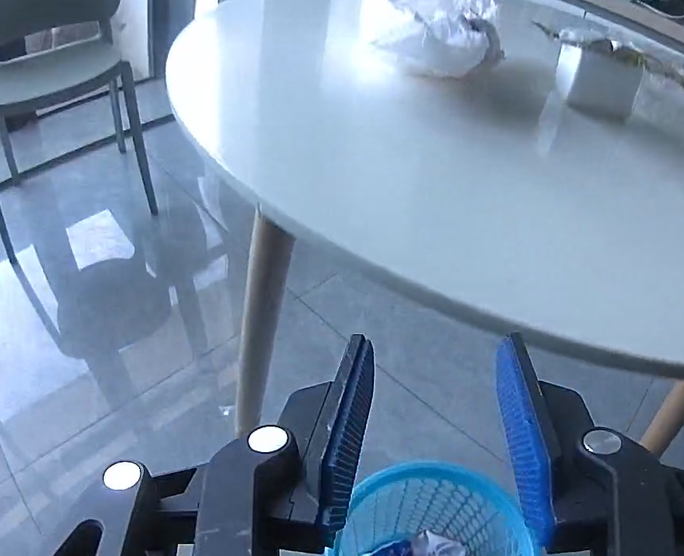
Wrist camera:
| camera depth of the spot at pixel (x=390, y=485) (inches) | 23.6 |
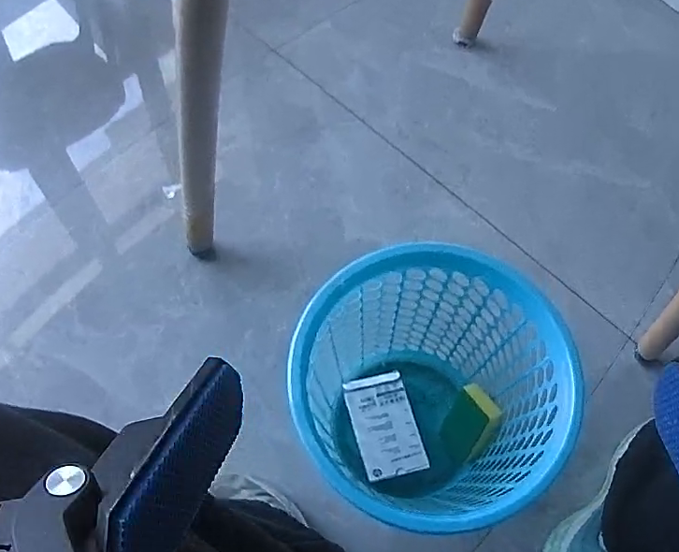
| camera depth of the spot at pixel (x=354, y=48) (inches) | 38.0 |
